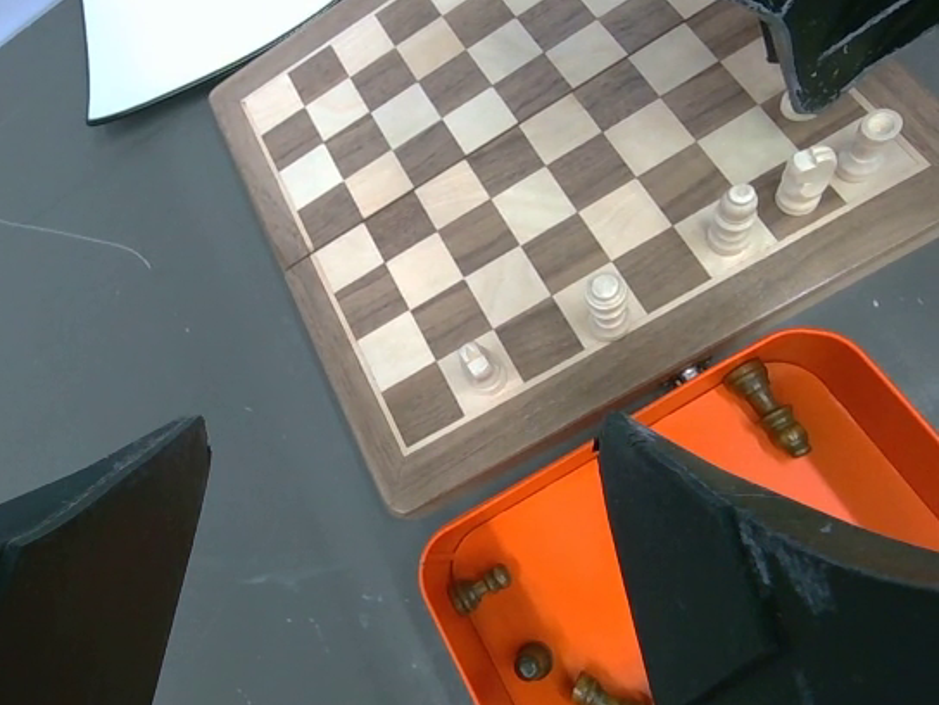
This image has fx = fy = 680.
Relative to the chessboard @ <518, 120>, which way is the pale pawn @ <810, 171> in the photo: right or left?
right

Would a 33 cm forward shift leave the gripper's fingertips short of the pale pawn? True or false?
false

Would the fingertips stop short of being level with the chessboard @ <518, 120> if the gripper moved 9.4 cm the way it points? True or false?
true

